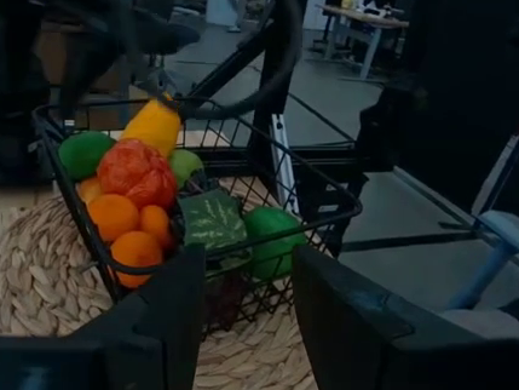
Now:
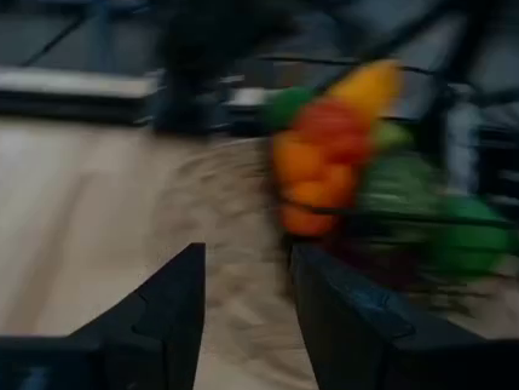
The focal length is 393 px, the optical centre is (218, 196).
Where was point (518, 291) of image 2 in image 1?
hidden
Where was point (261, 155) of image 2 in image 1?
hidden
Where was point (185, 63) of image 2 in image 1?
[4, 112]
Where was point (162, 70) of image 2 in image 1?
out of view
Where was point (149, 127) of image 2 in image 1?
out of view
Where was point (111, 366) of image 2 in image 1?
on the gripper
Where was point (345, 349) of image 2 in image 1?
on the gripper
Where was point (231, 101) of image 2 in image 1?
hidden
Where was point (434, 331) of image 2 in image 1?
on the gripper
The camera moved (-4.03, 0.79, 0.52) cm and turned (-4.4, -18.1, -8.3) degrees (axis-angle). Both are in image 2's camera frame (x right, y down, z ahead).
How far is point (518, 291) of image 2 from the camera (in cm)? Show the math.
In image 1: hidden, so can't triangulate
Depth ≈ 36.4 cm
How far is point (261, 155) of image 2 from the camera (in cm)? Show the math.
In image 1: hidden, so can't triangulate
Depth ≈ 51.9 cm
